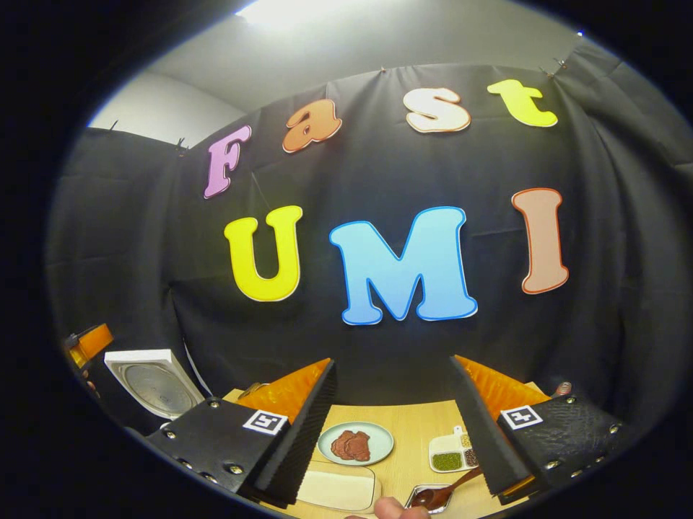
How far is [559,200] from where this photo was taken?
40.0 centimetres

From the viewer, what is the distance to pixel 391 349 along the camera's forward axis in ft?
1.90

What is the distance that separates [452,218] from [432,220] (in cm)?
5.3

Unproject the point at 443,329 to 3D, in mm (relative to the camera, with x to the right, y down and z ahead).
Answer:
(244, 207, 530)

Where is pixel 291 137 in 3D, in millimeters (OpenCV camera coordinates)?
(-202, -461, 665)

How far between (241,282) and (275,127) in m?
0.62

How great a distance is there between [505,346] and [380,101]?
0.93m

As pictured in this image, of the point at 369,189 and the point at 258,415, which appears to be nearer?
the point at 258,415

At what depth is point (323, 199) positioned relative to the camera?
0.62 meters

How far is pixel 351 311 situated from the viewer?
60.6 cm

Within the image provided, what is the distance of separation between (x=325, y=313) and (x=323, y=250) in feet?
0.65

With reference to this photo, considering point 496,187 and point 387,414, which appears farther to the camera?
point 387,414

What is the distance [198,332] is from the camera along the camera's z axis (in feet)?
2.65

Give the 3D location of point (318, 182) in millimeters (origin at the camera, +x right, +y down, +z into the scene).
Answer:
(-86, -248, 629)

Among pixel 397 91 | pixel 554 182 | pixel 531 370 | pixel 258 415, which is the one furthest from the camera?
pixel 397 91

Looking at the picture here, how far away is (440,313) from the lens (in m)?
0.53

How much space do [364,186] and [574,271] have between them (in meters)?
0.65

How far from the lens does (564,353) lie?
40.7 cm

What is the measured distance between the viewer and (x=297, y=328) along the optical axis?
66.2 centimetres

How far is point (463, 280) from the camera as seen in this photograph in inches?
19.91

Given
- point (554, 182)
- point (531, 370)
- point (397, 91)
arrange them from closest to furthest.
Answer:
point (554, 182)
point (531, 370)
point (397, 91)

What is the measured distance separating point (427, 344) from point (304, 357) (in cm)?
38.2

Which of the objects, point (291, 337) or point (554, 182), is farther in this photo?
point (291, 337)
